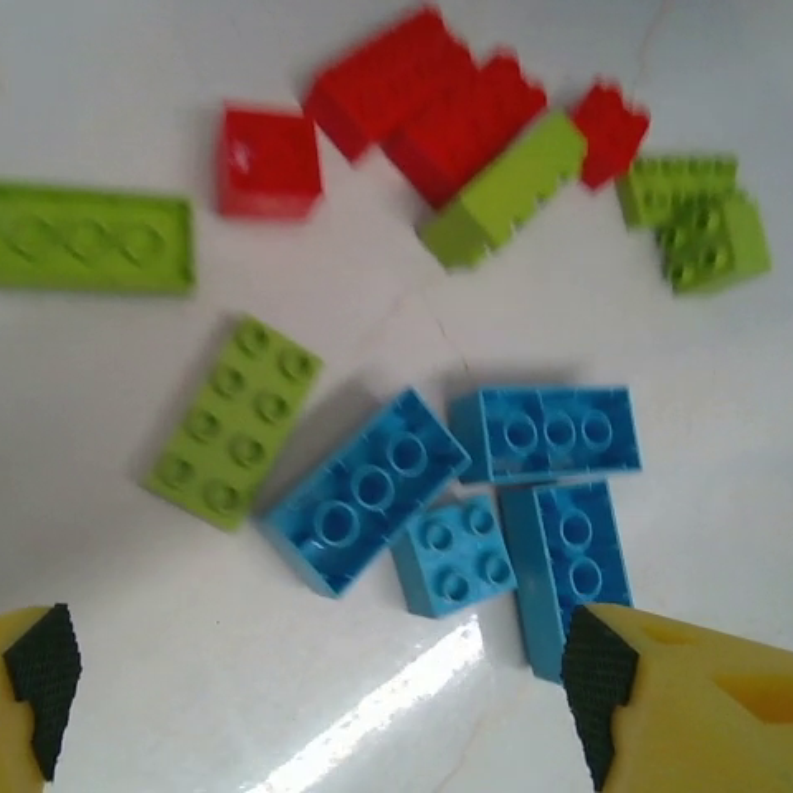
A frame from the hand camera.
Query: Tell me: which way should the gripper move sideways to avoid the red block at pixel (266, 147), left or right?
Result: Right
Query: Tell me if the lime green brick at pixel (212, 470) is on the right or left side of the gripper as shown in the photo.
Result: Left
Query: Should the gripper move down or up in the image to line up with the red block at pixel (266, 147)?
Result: Up
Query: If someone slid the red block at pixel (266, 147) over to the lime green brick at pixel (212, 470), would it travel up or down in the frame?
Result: Down
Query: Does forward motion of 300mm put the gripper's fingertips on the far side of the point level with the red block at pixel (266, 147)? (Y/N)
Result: Y
